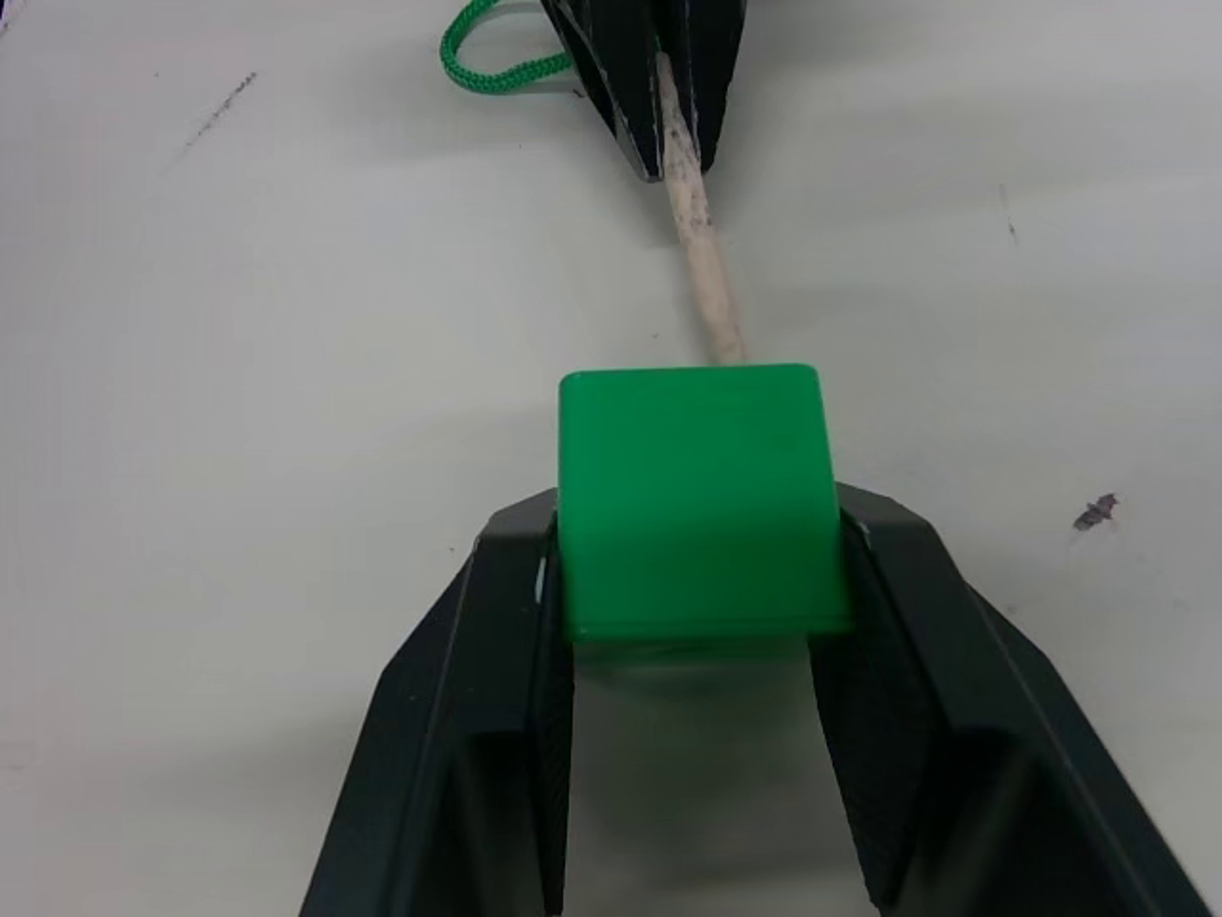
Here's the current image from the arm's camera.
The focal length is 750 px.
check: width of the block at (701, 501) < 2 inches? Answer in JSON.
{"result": true}
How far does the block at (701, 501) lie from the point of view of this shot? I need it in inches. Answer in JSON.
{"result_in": 2.9}
